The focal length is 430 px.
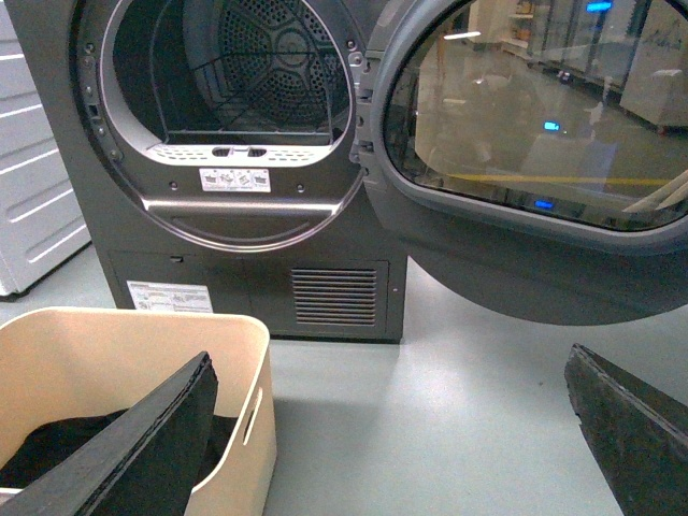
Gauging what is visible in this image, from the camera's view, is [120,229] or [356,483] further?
[120,229]

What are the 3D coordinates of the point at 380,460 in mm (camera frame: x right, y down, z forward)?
(53, 299, 644)

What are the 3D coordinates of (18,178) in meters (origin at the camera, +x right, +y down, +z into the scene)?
(-0.768, -0.198, 0.997)

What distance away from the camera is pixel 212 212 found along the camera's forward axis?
75.6cm

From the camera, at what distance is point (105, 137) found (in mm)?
709

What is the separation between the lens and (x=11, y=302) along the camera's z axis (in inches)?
39.21

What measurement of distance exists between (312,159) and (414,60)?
256 millimetres

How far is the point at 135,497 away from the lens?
0.069 meters

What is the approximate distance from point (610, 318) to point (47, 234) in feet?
4.076

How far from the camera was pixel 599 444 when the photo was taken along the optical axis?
3.44 inches

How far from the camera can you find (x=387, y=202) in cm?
61.3

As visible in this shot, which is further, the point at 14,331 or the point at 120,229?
the point at 120,229

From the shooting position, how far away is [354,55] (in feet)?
1.956

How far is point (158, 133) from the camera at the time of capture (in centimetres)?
79.2

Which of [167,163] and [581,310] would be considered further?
[167,163]

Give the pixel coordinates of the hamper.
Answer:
(242,366)

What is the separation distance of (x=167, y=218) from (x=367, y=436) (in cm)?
51.2

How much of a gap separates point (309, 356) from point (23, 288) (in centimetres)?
74.4
